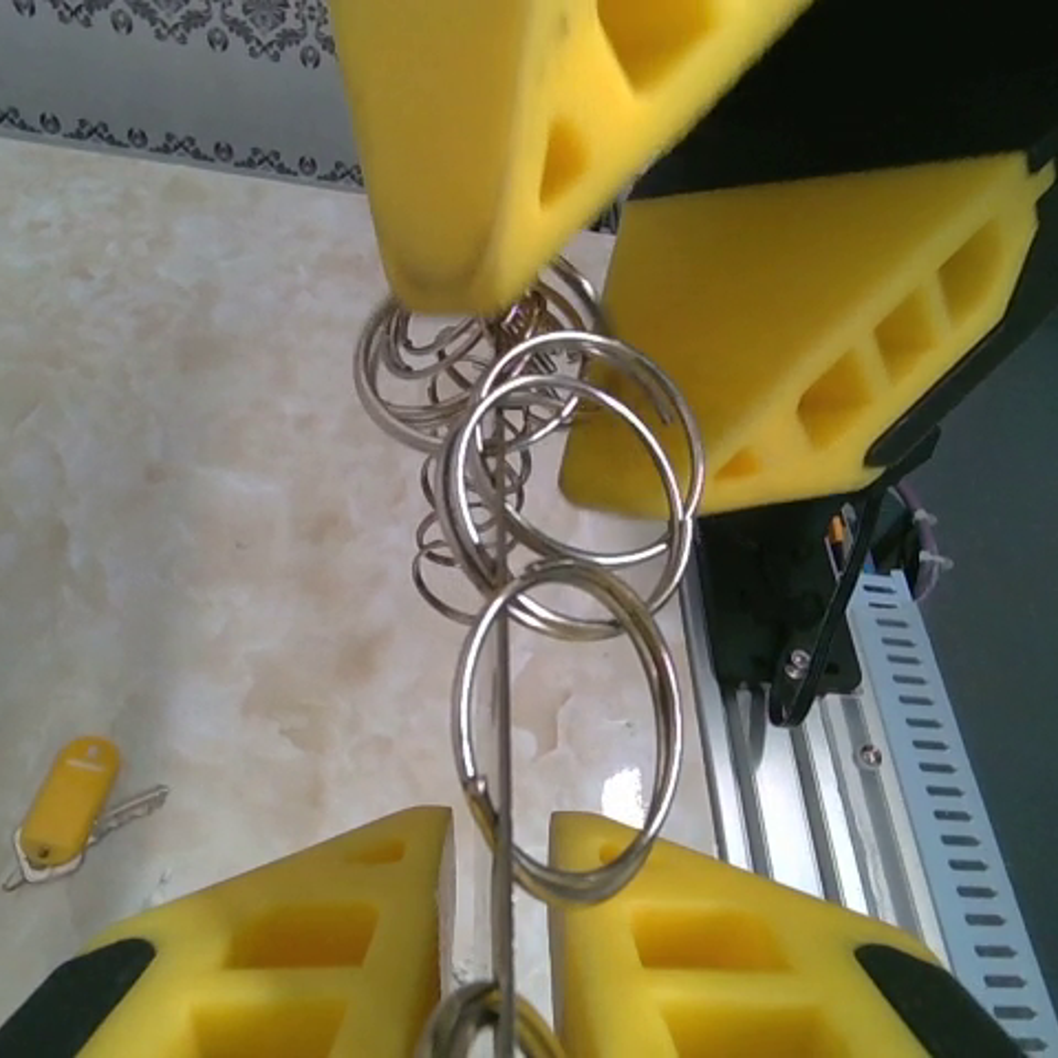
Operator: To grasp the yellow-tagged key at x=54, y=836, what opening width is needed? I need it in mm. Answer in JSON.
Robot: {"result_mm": 24}
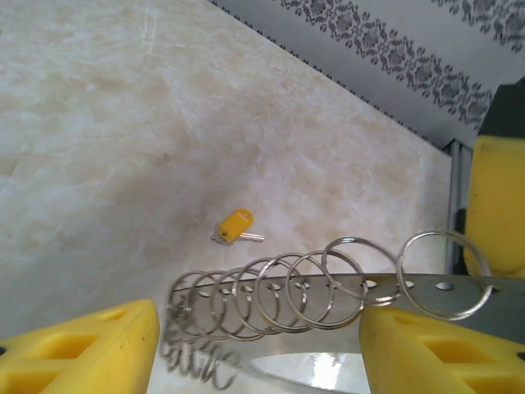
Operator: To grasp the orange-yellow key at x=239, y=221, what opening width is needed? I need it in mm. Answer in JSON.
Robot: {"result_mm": 22}
